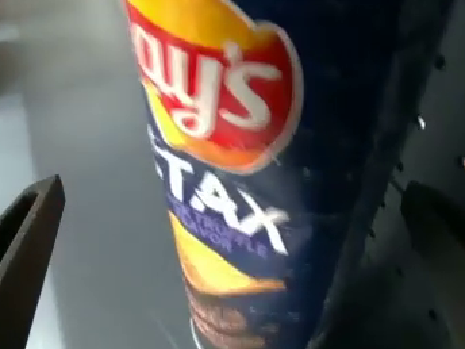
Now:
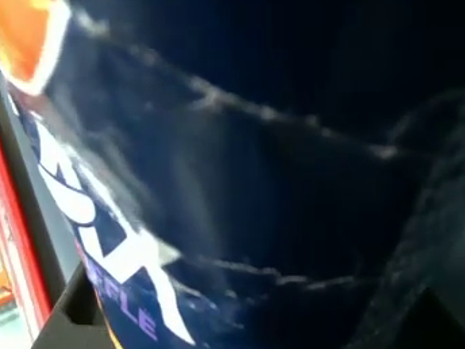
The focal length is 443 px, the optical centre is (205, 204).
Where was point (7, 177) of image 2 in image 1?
out of view
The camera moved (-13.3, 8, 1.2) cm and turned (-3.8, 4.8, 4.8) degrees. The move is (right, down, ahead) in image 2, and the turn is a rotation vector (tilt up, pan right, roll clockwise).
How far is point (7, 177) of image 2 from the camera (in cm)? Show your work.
In image 1: out of view, so can't triangulate
Depth by eye ≈ 21.6 cm
